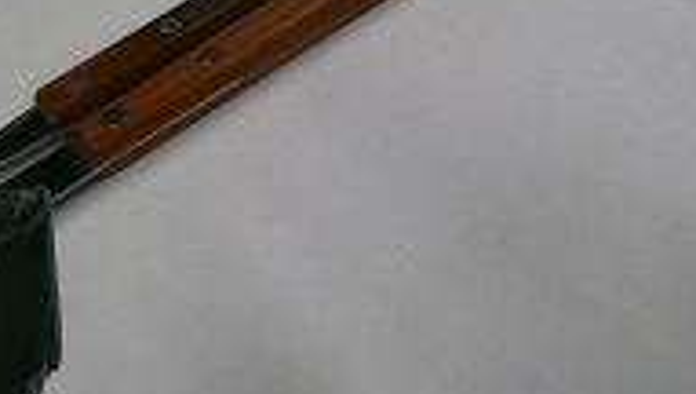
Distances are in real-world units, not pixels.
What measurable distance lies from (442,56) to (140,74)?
72 mm

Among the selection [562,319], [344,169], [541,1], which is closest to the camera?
[562,319]

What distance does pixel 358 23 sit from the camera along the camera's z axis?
20.0 centimetres

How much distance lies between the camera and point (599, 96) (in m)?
0.173

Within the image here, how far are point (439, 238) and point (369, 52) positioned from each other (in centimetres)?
5.8

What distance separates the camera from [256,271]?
160 millimetres

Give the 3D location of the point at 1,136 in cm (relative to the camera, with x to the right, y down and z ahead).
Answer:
(-8.2, -1.4, 18.7)

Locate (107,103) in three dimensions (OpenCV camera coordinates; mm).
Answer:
(-56, -22, 183)

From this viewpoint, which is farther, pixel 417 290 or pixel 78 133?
pixel 78 133

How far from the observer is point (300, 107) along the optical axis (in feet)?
0.609

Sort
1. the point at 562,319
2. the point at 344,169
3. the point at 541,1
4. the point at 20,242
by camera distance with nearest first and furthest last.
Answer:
the point at 20,242
the point at 562,319
the point at 344,169
the point at 541,1

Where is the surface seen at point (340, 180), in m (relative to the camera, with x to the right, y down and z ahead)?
(-0.002, -0.004, 0.171)

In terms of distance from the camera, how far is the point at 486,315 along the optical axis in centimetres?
14.6

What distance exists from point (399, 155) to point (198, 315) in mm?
54

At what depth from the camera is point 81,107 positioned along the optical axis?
18.4cm

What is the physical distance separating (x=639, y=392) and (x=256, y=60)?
0.361 ft

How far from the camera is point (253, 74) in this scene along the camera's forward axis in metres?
0.189

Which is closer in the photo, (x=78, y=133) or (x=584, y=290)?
(x=584, y=290)

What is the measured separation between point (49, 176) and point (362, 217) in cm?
7.1

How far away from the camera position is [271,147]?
0.180 metres

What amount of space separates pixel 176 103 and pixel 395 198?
2.20 inches

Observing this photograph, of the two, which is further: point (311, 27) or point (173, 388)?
point (311, 27)

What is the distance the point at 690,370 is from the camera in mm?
135
